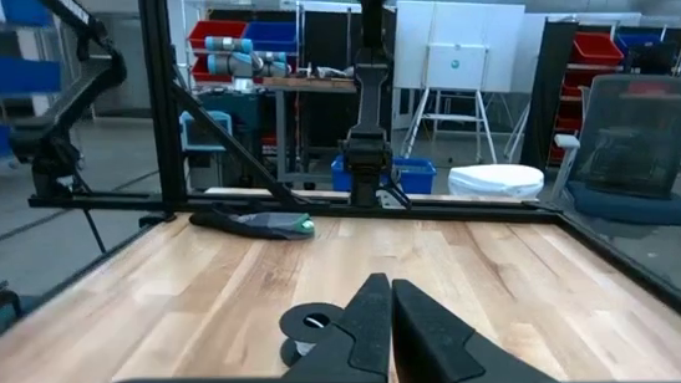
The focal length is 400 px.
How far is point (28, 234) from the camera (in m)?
2.592
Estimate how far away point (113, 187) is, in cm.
349.7
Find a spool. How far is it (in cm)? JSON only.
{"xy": [305, 321], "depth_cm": 37.4}
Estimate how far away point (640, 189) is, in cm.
207.7
